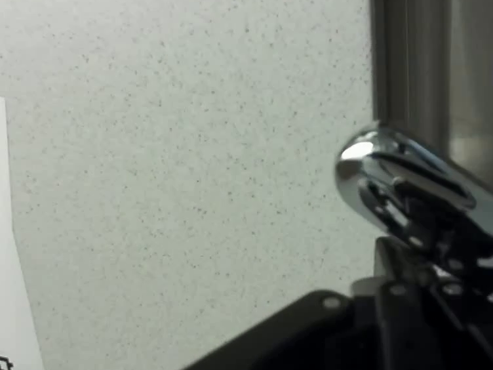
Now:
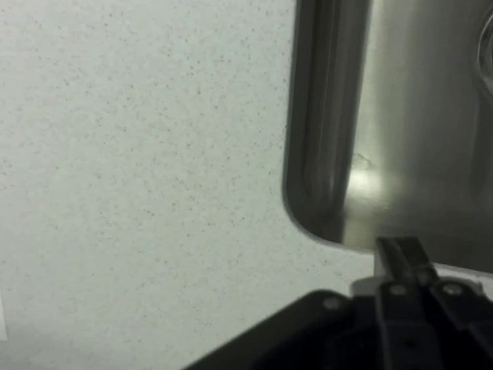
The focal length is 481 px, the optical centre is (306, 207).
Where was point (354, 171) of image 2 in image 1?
[453, 139]
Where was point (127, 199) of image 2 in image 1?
[171, 196]
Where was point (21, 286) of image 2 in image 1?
[60, 331]
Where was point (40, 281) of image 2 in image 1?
[81, 322]
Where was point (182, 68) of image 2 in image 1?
[223, 2]
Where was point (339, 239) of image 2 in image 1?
hidden
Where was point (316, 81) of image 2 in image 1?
[394, 20]
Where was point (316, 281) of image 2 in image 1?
hidden
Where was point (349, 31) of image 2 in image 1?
out of view
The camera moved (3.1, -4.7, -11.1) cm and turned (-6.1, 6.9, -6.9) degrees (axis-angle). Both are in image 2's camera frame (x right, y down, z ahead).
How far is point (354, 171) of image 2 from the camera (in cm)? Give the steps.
In image 1: (453, 139)
Lens distortion: small
Without the rotation = (453, 139) rotated by (6.1, -6.9, 6.9) degrees = (404, 103)
Disparity in y = 103 - 171 = -68 px
Pixels from centre = 103 - 207 = -104 px
Depth = (focal length · move down - pixels from centre · move ahead) / disparity = (481 · (-4.7) - (-104) · (-11.1)) / (-68) = (-2260.7 - 1154.4) / (-68) = -3415.1 / (-68) = 50.2 cm
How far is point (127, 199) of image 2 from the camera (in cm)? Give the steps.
In image 1: (171, 196)
Lens distortion: small
Without the rotation = (171, 196) rotated by (6.1, -6.9, 6.9) degrees = (110, 122)
Disparity in y = 122 - 199 = -77 px
Pixels from centre = 122 - 207 = -85 px
Depth = (focal length · move down - pixels from centre · move ahead) / disparity = (481 · (-4.7) - (-85) · (-11.1)) / (-77) = (-2260.7 - 943.5) / (-77) = -3204.2 / (-77) = 41.6 cm
